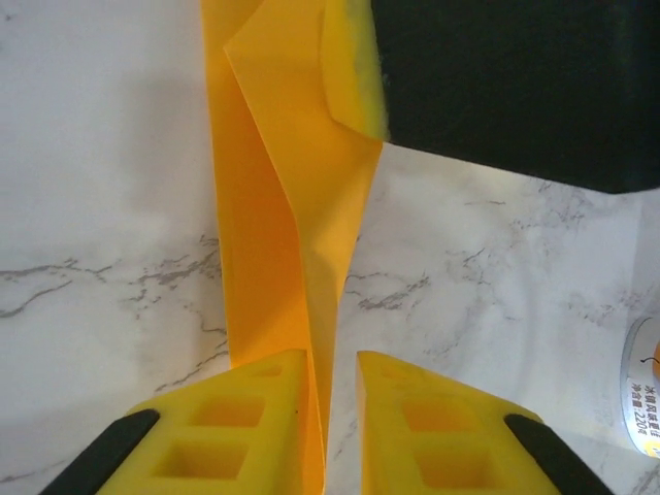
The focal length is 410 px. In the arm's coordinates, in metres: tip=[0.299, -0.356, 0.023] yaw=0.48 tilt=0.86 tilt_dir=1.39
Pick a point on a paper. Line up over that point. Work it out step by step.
Paper: pixel (279, 206)
Going straight down, the gripper lands at: (332, 371)
Gap right in the image ~ -0.012 m
Gap up in the image ~ 0.039 m
Image right, in the arm's axes = (cos(yaw), sin(yaw)) = (cos(0.48), sin(0.48)) = (0.887, 0.462)
Image up, in the arm's axes = (-sin(yaw), cos(yaw)) = (-0.462, 0.887)
Move = gap right * image right + gap up * image up = -0.012 * (0.887, 0.462) + 0.039 * (-0.462, 0.887) = (-0.029, 0.029) m
Goal = tip + move = (0.299, -0.356) + (-0.029, 0.029) = (0.270, -0.327) m
Distance to move = sqrt((-0.029)**2 + 0.029**2) = 0.041 m
Lined up to begin with (within 0.02 m)? 0.041 >= 0.02, so no
